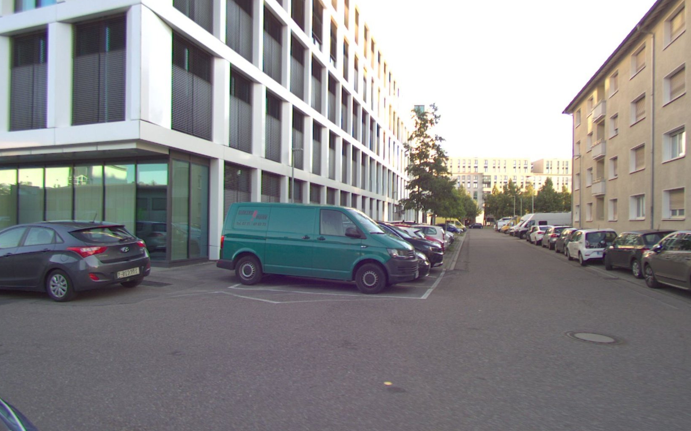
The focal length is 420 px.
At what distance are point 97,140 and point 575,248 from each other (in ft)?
61.5

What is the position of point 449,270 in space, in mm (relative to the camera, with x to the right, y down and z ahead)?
(3767, 1952, 15216)

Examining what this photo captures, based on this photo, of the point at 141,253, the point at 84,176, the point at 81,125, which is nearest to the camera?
the point at 141,253

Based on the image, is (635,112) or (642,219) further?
(635,112)

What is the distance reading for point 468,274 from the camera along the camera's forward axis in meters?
14.0

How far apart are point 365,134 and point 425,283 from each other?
25162 millimetres

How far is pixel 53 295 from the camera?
7880 millimetres

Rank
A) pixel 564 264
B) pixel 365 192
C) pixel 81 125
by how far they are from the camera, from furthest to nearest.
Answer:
pixel 365 192 > pixel 564 264 > pixel 81 125

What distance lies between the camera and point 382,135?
40731 millimetres

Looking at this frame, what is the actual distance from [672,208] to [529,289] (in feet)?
51.3

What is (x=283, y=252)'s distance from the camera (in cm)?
965

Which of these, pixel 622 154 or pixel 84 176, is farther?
pixel 84 176

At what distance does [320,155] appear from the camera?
81.1 feet

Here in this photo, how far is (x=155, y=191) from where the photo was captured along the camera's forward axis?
33796mm

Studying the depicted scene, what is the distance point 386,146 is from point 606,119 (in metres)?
19.8

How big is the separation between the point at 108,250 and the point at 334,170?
19853mm

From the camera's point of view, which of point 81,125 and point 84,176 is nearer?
point 81,125

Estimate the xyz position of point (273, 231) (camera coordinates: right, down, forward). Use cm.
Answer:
(-165, 37, 977)

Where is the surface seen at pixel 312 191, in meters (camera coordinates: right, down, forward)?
(-1.86, -1.31, 23.58)

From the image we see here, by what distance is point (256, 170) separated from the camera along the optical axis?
16.9 meters

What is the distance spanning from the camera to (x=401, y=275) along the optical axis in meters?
9.00

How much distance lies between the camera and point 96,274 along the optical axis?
7918 millimetres

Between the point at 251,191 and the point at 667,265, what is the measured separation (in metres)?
13.7
